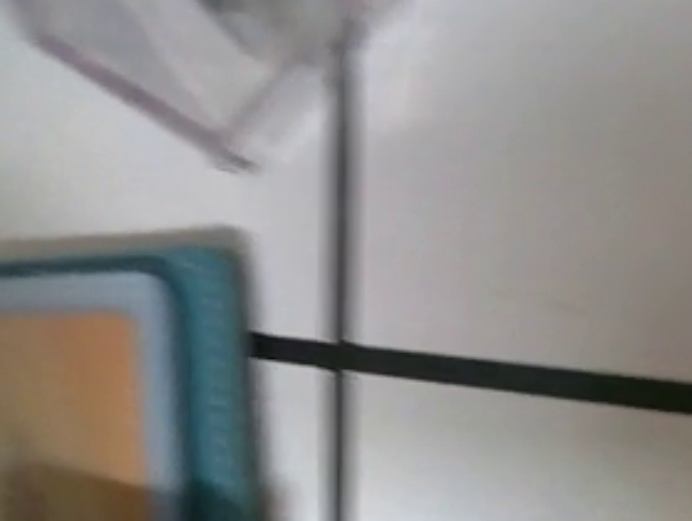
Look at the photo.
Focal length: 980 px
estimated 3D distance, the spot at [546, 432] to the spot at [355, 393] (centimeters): 2.9
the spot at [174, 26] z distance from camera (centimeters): 15.4
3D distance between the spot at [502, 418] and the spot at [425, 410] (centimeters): 1.1
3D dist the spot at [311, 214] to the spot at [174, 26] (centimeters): 3.9
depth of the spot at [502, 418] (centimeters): 12.5
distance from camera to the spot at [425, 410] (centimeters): 13.1
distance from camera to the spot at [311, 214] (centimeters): 14.1
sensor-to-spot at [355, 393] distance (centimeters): 13.8
